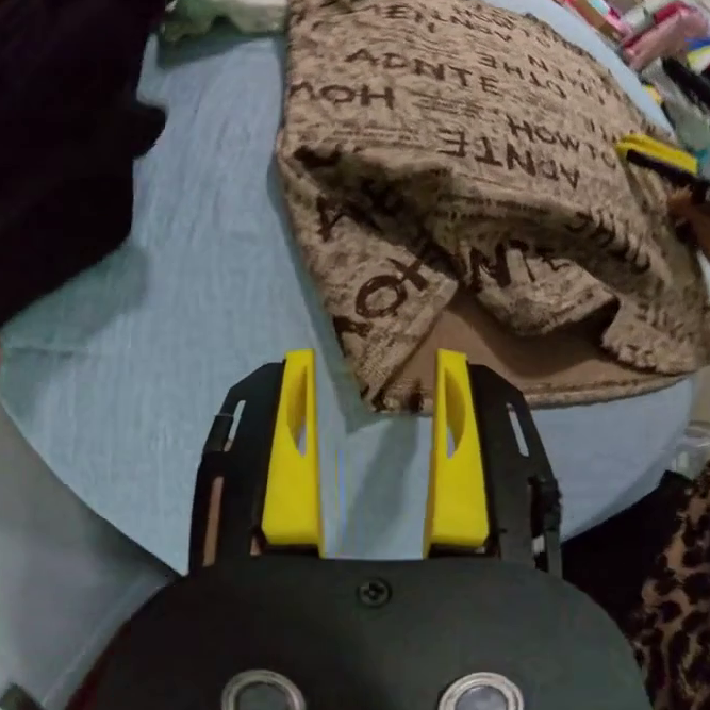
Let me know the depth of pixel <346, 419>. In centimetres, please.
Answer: 20.0 centimeters
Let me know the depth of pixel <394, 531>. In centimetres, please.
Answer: 20.0 centimeters
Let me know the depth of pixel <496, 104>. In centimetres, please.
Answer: 23.4 centimeters
